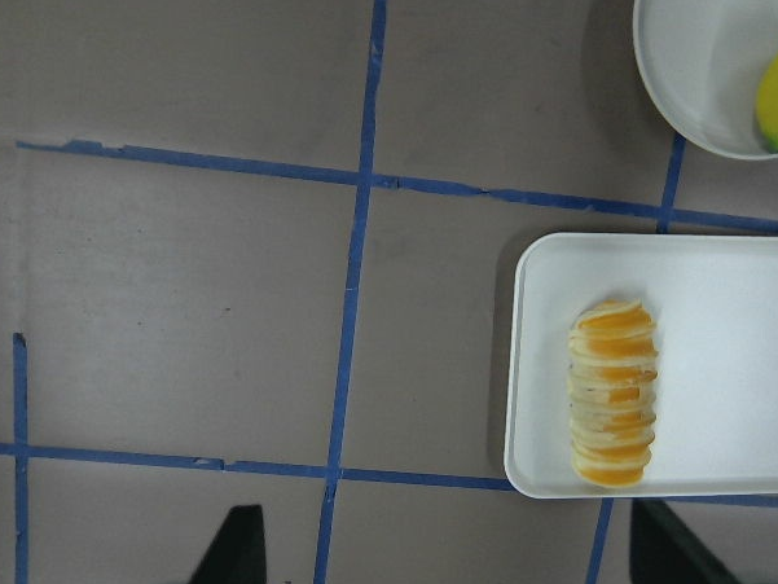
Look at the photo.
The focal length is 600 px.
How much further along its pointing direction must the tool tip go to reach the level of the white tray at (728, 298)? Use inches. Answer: 13.1 in
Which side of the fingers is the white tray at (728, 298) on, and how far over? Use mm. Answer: 257 mm to the right
